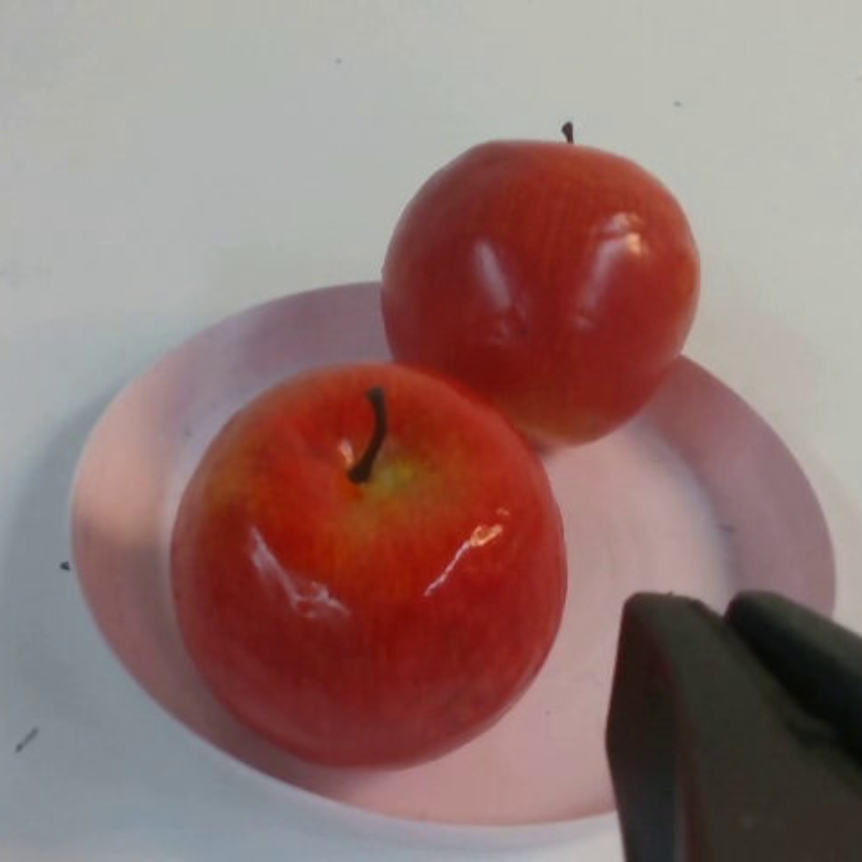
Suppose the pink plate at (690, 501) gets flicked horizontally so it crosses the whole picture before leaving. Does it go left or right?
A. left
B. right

A

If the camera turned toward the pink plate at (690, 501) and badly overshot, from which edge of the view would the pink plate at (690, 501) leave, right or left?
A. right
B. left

B

